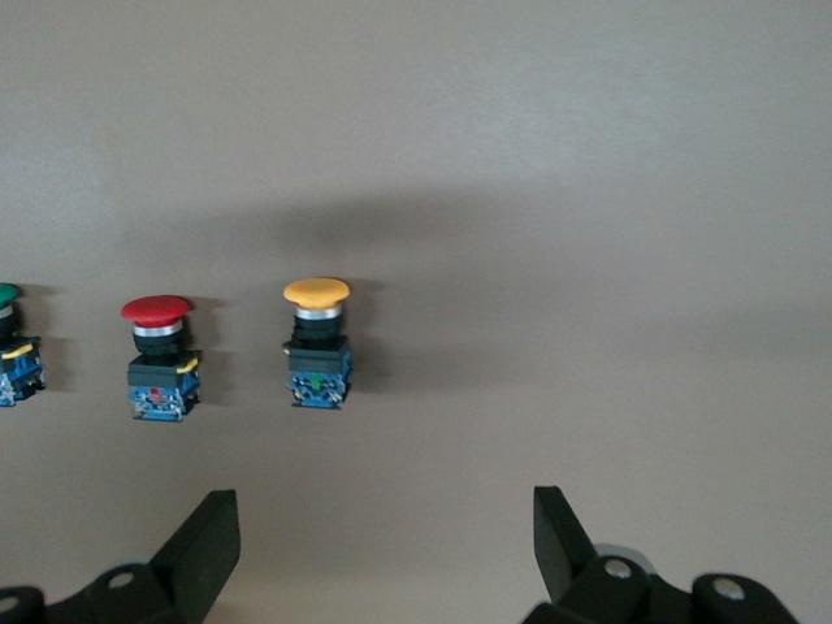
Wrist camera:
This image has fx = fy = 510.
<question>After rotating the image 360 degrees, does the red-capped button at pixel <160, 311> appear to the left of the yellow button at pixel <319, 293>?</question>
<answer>Yes.</answer>
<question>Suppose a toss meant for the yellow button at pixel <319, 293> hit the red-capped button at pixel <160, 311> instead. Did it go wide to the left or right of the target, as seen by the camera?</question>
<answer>Left.</answer>
